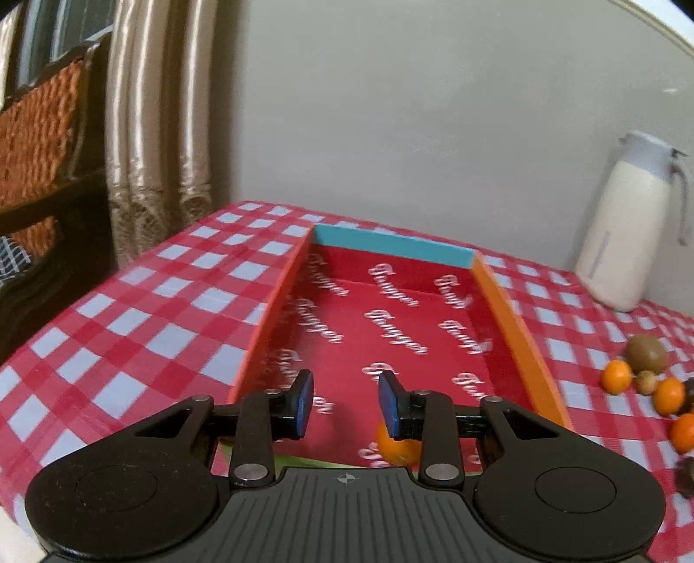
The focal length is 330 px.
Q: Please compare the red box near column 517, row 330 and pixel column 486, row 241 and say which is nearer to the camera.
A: The red box near column 517, row 330 is nearer.
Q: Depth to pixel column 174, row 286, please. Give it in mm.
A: Maybe 284 millimeters.
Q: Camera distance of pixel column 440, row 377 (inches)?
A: Pixel column 440, row 377 sits about 8.8 inches away.
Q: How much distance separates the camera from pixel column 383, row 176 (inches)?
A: Looks like 20.0 inches.
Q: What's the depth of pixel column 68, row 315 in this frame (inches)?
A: Pixel column 68, row 315 sits about 8.7 inches away.
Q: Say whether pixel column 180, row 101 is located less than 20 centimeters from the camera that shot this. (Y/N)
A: N
